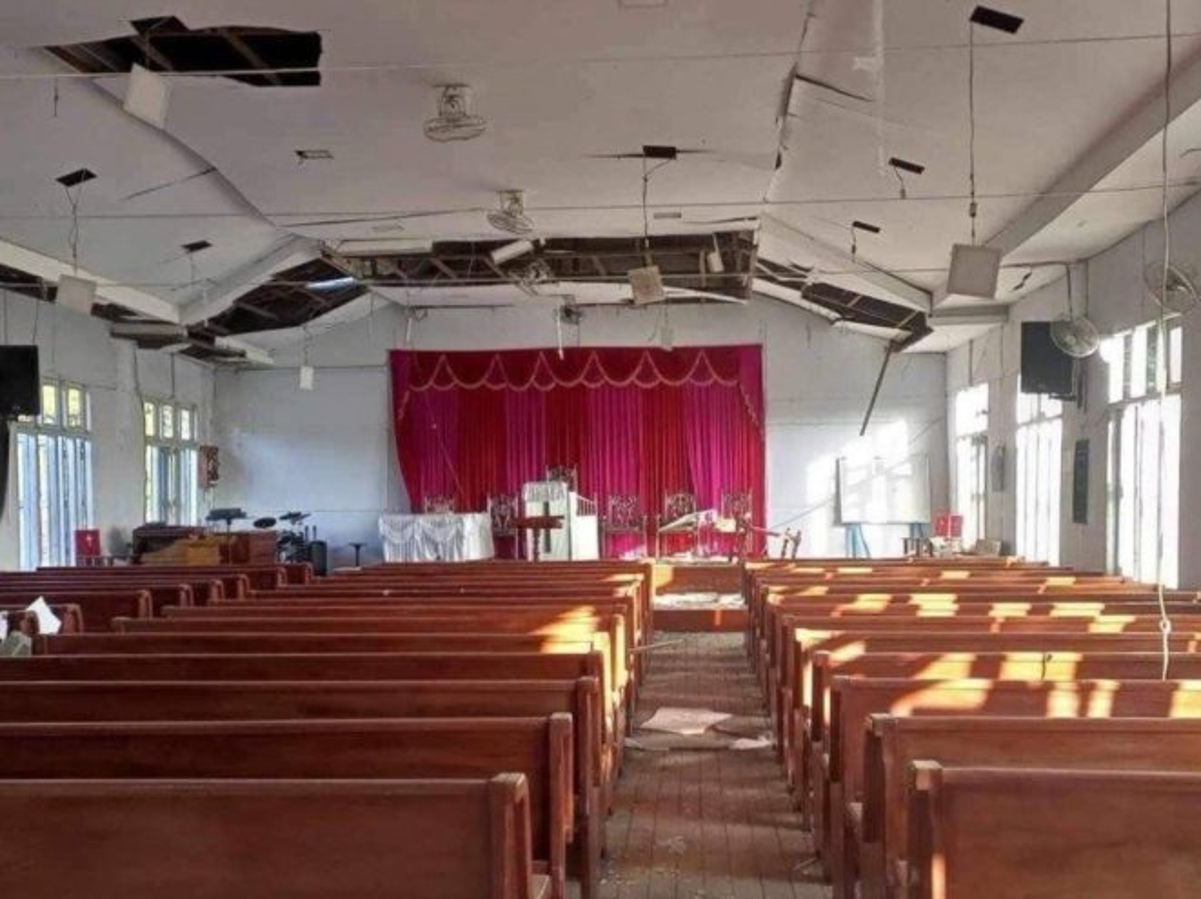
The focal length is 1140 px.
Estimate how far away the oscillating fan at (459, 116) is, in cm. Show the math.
Edge pixels: (423, 125), (487, 124)
True size ≈ 30.1 cm
Size in pixels = √((487 − 423)² + (125 − 124)²) = 64 px
Distance = focal length × true size ÷ size in pixels = 1140 × 30.1 ÷ 64 = 536.2 cm
